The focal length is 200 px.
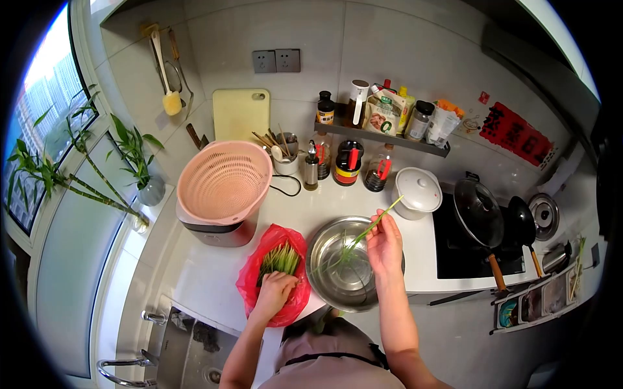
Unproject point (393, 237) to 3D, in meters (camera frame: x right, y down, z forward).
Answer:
(0.169, 0.089, 0.358)

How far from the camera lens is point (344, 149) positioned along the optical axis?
74.7 cm

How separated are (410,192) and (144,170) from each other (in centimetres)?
98.8

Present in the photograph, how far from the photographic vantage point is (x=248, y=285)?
56.2 cm

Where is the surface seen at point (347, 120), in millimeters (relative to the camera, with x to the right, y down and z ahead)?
(134, -240, 635)

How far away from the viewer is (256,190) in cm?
57.2

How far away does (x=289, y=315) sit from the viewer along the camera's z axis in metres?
0.48

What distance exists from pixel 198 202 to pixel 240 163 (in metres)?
0.17

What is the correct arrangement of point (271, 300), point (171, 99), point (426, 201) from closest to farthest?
1. point (271, 300)
2. point (171, 99)
3. point (426, 201)

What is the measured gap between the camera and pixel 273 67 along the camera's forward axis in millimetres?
597

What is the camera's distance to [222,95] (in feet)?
2.29

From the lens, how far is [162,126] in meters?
0.54

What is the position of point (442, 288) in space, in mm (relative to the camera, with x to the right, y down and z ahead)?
(525, 377, 580)

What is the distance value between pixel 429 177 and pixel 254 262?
753 mm

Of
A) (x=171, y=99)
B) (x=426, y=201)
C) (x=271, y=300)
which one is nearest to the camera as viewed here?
(x=271, y=300)

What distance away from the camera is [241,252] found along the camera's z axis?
0.68m

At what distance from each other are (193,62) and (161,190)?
543 millimetres

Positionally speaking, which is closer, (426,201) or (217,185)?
(217,185)

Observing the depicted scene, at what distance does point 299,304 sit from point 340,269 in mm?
210

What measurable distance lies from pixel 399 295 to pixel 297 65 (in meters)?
0.72

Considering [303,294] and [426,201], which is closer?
[303,294]

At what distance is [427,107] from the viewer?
521mm
